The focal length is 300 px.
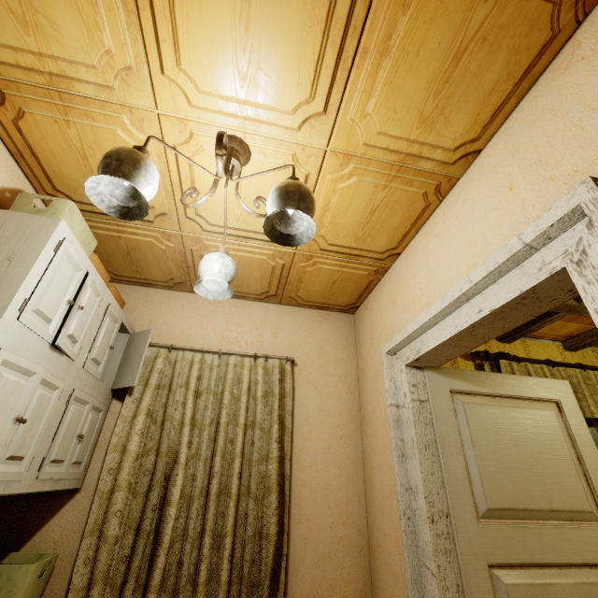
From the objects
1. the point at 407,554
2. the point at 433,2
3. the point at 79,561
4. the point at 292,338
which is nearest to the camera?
the point at 433,2

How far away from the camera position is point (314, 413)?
98.4 inches

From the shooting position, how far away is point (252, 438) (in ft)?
7.40

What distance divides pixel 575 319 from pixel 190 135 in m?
3.77

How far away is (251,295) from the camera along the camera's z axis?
283cm

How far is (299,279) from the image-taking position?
8.45 ft

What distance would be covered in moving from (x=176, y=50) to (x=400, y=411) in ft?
7.23

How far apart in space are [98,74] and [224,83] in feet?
1.78

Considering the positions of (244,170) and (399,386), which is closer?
(244,170)

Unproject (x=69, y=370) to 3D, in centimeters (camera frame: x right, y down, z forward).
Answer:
(-125, 39, 163)

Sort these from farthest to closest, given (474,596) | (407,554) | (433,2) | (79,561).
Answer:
(79,561)
(407,554)
(474,596)
(433,2)

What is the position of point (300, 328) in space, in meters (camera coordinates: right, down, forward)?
(0.01, 0.28, 2.87)

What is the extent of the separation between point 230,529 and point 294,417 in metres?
0.84

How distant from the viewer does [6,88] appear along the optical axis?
1.35 m

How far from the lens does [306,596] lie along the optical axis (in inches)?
75.7

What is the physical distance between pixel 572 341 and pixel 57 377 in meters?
4.66

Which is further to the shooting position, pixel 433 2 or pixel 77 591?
pixel 77 591

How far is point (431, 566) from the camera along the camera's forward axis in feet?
4.82

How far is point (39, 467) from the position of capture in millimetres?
1482

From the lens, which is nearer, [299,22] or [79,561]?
[299,22]

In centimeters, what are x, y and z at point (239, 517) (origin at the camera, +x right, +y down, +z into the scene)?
(-39, 145, 198)

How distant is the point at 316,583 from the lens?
1965 millimetres

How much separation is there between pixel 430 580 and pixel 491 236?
1.69m
